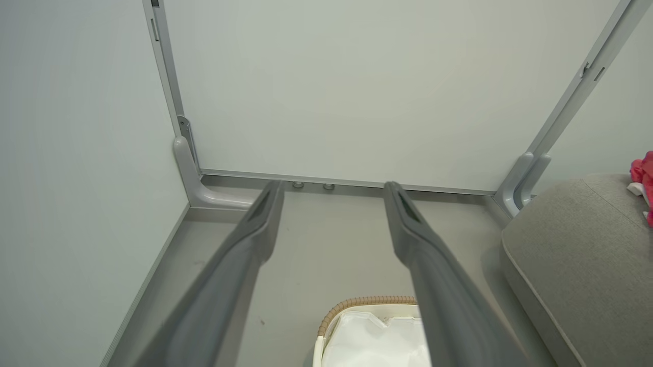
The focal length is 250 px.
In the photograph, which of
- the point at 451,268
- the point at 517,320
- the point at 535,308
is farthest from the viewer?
the point at 517,320

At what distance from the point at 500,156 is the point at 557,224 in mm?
321

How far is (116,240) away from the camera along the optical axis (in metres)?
0.352

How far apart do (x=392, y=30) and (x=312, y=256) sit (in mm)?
550

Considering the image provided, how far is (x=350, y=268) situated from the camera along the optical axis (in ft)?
1.994

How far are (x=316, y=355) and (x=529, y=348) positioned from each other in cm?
49.9

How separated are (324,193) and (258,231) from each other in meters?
0.740

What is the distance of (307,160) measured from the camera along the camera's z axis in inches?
27.62

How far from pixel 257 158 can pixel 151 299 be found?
0.398 m

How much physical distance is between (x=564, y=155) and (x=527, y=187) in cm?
14.2

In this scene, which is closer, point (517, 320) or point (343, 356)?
point (343, 356)

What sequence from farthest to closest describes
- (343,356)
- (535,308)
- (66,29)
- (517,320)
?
(517,320) → (535,308) → (343,356) → (66,29)

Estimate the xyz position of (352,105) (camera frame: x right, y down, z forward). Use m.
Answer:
(0.064, -0.172, 0.609)

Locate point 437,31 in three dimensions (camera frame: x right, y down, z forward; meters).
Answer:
(0.237, -0.307, 0.519)

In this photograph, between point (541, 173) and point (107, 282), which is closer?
point (107, 282)

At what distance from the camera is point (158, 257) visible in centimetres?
47.4

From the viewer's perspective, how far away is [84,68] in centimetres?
27.1

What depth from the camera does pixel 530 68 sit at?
1.891 feet

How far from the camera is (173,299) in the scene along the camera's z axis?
1.626ft

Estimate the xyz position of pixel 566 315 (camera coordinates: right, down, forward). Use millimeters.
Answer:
(429, 253, 415)

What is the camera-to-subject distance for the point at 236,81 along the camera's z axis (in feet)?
1.831

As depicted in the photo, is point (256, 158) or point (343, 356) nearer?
point (343, 356)

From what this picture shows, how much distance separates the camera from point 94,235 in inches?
12.20
